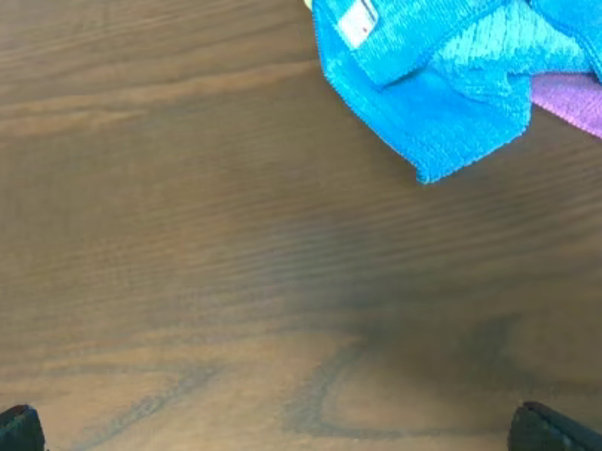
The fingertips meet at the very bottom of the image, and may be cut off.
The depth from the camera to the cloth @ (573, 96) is 27.9 cm.
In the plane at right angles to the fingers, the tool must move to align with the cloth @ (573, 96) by 17.6 cm right and 4.5 cm up.
